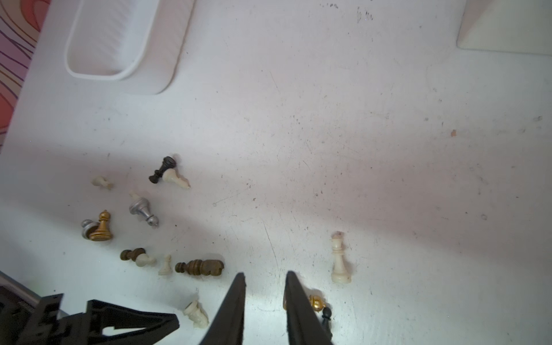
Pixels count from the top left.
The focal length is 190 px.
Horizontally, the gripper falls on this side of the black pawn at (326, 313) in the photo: left
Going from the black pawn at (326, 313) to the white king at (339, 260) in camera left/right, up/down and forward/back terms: 13 mm to the right, 50 mm up and 1 mm forward.
